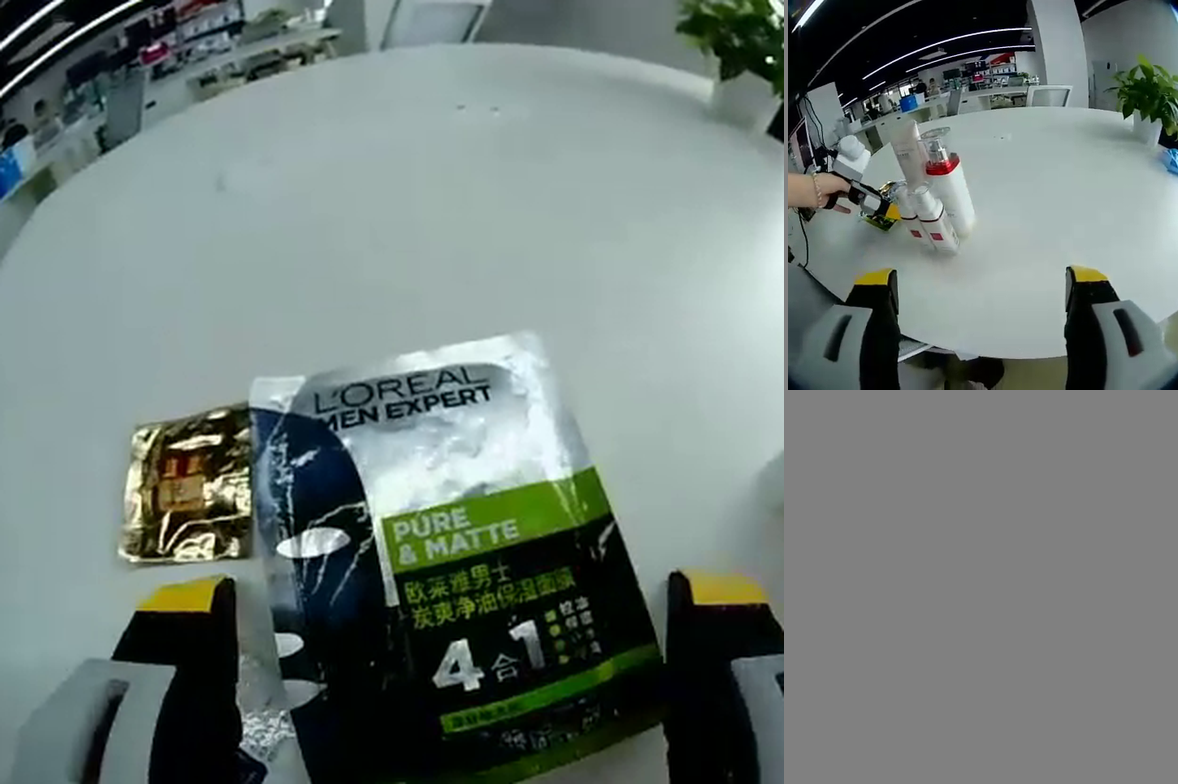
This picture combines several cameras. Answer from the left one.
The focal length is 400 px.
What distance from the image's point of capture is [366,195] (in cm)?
23.6

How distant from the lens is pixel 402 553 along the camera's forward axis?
117 mm

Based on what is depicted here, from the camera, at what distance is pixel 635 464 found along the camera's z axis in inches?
4.84

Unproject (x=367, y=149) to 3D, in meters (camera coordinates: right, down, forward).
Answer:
(-0.024, -0.196, 0.281)

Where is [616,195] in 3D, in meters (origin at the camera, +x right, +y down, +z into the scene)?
(0.151, -0.140, 0.221)

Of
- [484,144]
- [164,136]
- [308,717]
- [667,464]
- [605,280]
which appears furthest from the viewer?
[164,136]

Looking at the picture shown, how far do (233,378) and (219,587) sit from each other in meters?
0.096

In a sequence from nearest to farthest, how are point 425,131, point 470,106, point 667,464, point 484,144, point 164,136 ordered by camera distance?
point 667,464
point 484,144
point 425,131
point 470,106
point 164,136

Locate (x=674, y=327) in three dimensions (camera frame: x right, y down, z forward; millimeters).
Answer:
(133, -33, 155)

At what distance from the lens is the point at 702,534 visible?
0.341ft

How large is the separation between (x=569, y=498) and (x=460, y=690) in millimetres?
72

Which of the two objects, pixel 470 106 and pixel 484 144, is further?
pixel 470 106

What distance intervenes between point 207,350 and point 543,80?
0.584m

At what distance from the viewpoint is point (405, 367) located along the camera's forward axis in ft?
0.515

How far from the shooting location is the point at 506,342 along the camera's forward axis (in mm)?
159

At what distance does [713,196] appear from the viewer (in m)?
0.226

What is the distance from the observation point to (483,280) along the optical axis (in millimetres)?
180

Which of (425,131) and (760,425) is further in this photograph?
(425,131)

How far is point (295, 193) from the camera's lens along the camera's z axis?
9.88 inches

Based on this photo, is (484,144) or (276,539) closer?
(276,539)

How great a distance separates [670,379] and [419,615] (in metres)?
0.136

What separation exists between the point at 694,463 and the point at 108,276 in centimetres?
37.5

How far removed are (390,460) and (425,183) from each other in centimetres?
19.1
